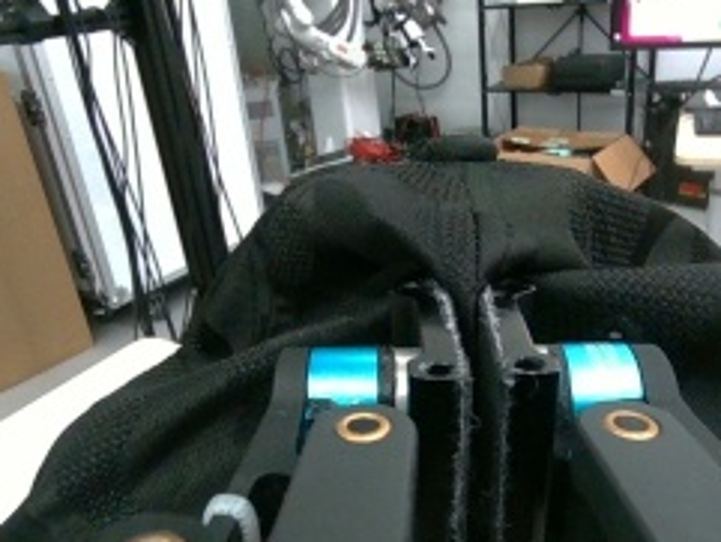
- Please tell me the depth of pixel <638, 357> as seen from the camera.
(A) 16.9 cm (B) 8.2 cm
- (B)
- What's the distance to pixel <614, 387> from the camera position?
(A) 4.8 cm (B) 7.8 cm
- (B)
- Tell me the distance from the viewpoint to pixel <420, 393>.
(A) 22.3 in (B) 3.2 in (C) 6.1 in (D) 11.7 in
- (B)
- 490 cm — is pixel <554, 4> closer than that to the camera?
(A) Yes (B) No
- (A)
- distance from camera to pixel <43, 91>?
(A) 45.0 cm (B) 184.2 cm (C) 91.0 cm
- (B)
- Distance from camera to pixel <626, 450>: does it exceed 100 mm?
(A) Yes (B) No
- (B)
